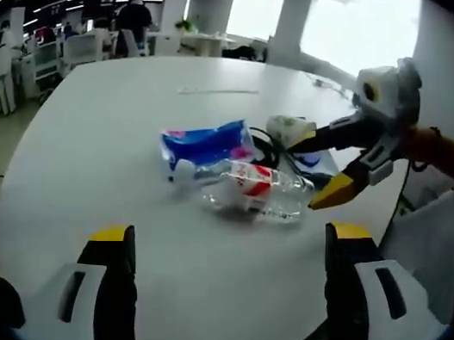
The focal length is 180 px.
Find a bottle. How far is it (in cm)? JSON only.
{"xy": [230, 183], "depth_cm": 20.2}
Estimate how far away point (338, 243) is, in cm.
7.2
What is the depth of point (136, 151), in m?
0.277
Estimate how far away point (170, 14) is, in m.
4.195
